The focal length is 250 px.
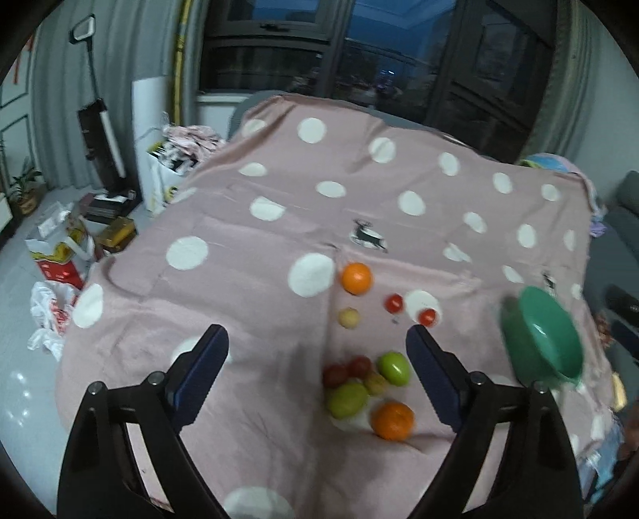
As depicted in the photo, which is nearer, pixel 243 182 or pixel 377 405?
pixel 377 405

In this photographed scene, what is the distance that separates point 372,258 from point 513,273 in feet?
1.362

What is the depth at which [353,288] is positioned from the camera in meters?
0.329

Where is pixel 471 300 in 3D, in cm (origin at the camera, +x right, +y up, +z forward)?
(25.2, -6.4, 34.8)

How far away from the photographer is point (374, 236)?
1.518 ft

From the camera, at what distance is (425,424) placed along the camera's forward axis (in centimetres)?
21.5

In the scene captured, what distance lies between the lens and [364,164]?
1.929 feet

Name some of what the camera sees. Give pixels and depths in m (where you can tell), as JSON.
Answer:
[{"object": "pink polka-dot cloth", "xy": [248, 303], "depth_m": 0.300}, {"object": "small yellow fruit", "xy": [348, 317], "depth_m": 0.295}, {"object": "green apple", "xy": [393, 367], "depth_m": 0.247}, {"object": "vacuum", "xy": [100, 131]}]

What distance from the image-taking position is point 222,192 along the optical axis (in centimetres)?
46.5

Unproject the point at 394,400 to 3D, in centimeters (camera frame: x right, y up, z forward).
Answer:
(8.4, -15.7, 23.7)

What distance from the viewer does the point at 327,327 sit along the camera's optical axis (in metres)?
0.267

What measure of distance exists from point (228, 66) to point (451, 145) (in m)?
1.135

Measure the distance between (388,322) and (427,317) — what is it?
5.7 centimetres

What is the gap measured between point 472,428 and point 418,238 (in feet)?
1.558

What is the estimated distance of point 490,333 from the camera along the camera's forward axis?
30.2 centimetres

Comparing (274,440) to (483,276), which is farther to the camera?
(483,276)

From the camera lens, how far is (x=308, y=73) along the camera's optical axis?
3.062 ft

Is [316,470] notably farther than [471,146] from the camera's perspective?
No
